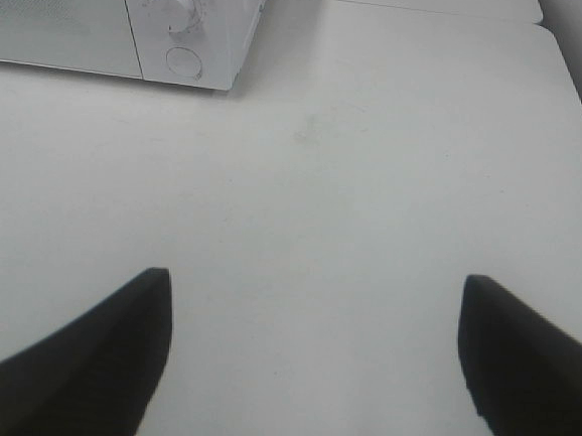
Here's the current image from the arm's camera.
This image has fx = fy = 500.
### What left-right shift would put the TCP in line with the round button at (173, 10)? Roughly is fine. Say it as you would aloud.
left twelve centimetres

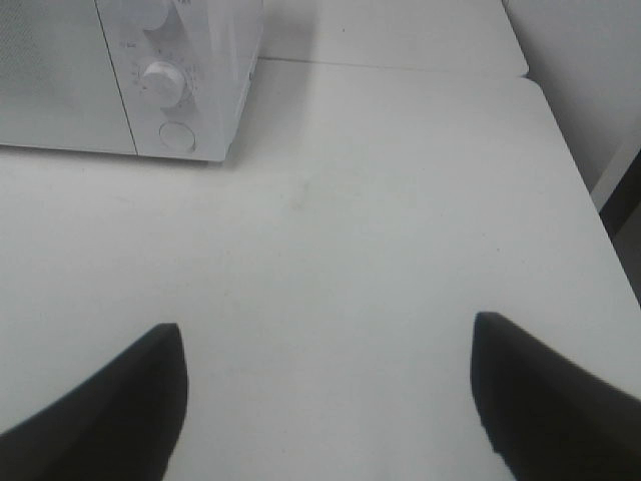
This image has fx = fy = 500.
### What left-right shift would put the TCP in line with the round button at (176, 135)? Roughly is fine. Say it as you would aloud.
left thirteen centimetres

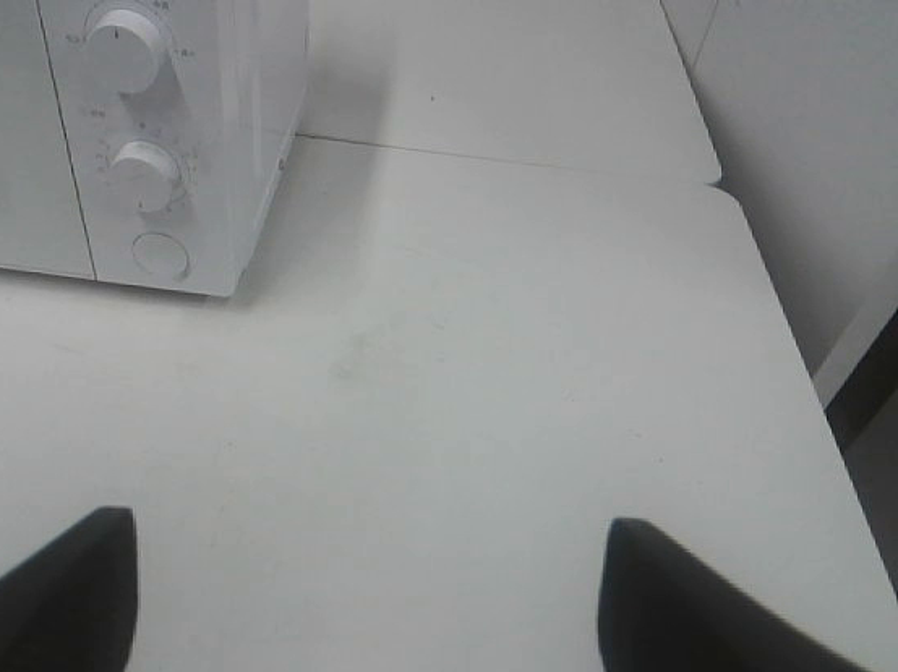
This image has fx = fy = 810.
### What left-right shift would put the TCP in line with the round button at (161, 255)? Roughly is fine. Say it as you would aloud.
left thirteen centimetres

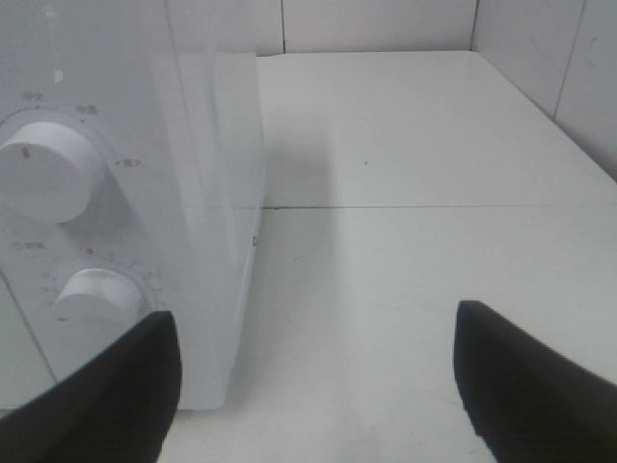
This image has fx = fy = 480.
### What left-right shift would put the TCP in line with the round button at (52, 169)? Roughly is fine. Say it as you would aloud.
left nine centimetres

